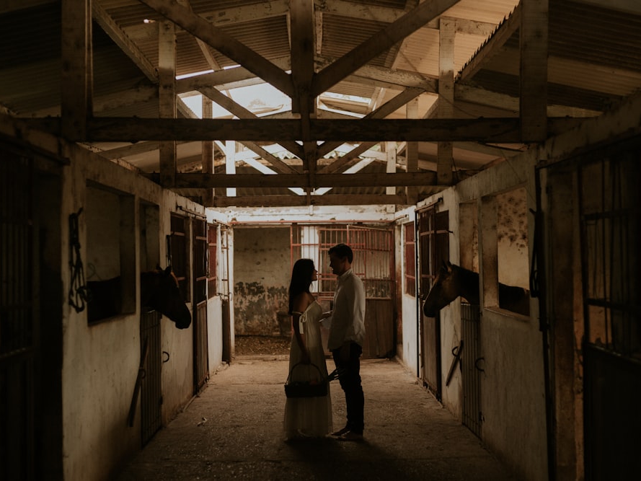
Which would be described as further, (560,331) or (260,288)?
(260,288)

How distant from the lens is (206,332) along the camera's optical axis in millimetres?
7220

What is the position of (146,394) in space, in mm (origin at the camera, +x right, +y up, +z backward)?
(-1419, -1255, -4617)

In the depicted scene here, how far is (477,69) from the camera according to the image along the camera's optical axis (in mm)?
5422

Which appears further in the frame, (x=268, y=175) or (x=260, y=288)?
(x=260, y=288)

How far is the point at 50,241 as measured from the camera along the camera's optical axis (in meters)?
3.06

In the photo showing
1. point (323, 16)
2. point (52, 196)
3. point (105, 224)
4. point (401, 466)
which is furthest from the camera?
point (323, 16)

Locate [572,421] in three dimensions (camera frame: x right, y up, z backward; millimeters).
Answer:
(1413, -1016, -3142)

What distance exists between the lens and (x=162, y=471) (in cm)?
405

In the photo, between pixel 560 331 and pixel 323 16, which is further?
pixel 323 16

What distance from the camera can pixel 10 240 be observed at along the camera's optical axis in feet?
9.01

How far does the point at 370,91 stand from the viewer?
861 cm

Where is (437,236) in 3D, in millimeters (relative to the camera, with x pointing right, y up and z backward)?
(1247, 39, -5997)

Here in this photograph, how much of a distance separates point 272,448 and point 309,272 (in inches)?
56.3

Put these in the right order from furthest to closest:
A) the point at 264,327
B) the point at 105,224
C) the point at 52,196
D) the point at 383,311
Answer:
the point at 264,327
the point at 383,311
the point at 105,224
the point at 52,196

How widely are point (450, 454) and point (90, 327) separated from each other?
280 cm

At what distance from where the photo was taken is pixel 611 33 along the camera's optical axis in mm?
4496

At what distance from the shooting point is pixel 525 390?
3.62m

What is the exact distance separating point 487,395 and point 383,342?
4.70 meters

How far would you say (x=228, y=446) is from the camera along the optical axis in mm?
4632

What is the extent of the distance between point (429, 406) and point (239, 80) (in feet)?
13.7

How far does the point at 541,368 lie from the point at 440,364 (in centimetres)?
276

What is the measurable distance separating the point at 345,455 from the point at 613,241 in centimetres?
263
